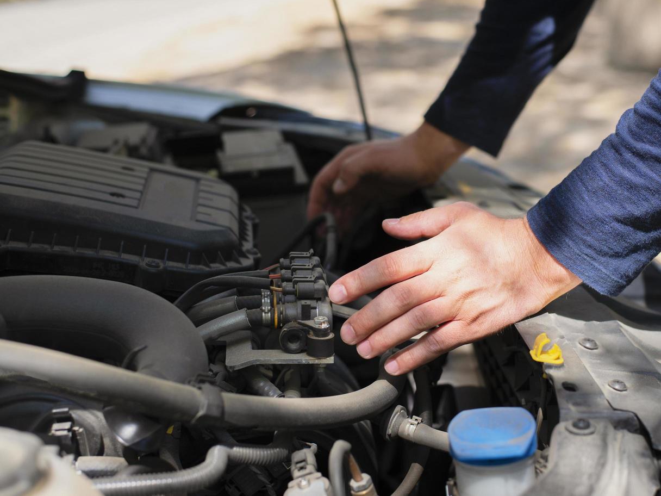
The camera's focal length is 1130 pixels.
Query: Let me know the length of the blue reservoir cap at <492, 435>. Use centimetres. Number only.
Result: 6.5
